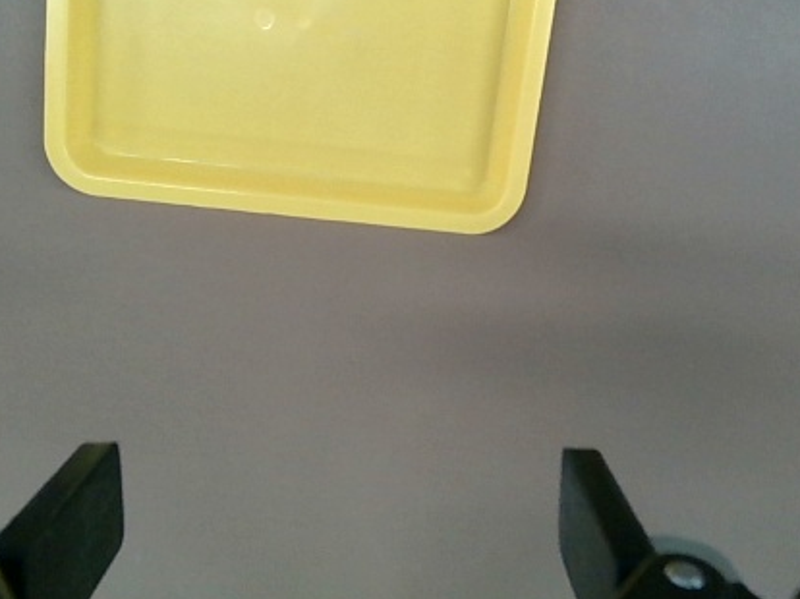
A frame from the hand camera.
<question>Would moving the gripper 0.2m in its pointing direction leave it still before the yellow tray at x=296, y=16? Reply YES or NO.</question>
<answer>YES</answer>
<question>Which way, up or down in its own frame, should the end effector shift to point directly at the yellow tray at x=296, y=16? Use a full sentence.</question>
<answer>Go up.</answer>
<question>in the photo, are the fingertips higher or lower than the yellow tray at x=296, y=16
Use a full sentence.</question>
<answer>In the photo, the fingertips appear lower than the yellow tray at x=296, y=16.</answer>
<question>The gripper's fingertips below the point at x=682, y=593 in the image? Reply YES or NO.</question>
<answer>NO.</answer>
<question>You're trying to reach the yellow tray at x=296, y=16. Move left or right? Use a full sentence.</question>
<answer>The yellow tray at x=296, y=16 lies to the gripper's left.</answer>
